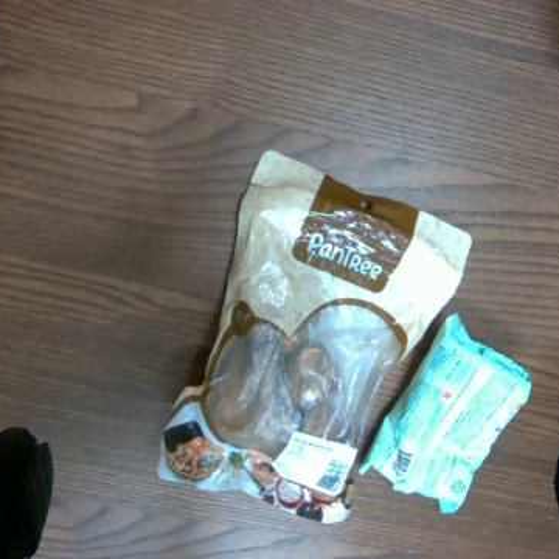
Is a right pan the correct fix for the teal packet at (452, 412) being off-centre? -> yes
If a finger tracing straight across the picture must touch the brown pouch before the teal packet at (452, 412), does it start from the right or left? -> left
